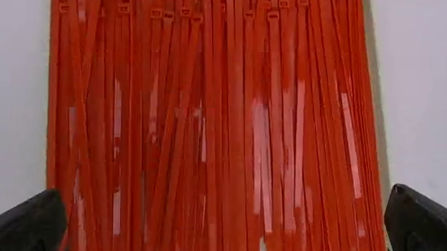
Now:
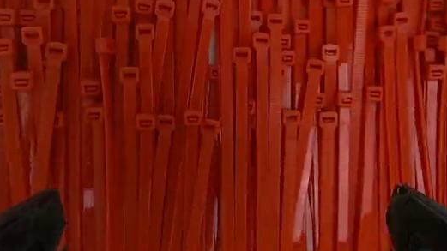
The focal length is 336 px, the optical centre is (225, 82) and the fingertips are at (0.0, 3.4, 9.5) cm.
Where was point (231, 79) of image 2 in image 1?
out of view
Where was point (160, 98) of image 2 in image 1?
[165, 1]
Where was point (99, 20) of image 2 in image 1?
out of view
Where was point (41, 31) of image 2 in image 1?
out of view
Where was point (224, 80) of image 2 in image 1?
out of view
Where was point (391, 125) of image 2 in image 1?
[315, 21]
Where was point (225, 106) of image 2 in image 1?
[206, 7]
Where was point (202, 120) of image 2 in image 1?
[191, 14]
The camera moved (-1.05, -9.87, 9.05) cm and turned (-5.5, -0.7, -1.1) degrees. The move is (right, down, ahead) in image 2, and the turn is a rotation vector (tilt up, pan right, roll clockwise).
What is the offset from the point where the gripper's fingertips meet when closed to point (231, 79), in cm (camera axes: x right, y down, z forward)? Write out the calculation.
Same point in image 1: out of view, so can't triangulate
Estimated depth ≈ 17.2 cm
Right of the camera = (x − centre x) × depth / focal length = (231 − 225) × 17.2 / 336 = 0.3 cm
Down from the camera = (y − centre y) × depth / focal length = (79 − 82) × 17.2 / 336 = -0.2 cm
Offset = (right, down, depth) − fingertips = (0.3, -0.2, 17.2) − (0.0, 3.4, 9.5) = (0.3, -3.6, 7.7) cm
If I closed now, would that point be between the fingertips? no
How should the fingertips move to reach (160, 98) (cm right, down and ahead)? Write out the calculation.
Same point in image 1: (165, 1)
Lens distortion: small
Without the rotation = (165, 1) rotated by (5.5, 0.7, 1.1) degrees = (169, -35)
Disparity in y = -35 − 98 = -133 px
Pixels from centre = -35 − 82 = -117 px
Depth = (focal length × move down − pixels from centre × move ahead) / disparity = (336 × (-9.87) − (-117) × 9.05) / (-133) = (-3316.32 − (-1058.85)) / (-133) = -2257.47 / (-133) = 17.0 cm
Right of the camera = (x − centre x) × depth / focal length = (160 − 225) × 17.0 / 336 = -3.3 cm
Down from the camera = (y − centre y) × depth / focal length = (98 − 82) × 17.0 / 336 = 0.8 cm
Offset = (right, down, depth) − fingertips = (-3.3, 0.8, 17.0) − (0.0, 3.4, 9.5) = (-3.3, -2.6, 7.5) cm
If I closed now, would that point be between the fingertips? no
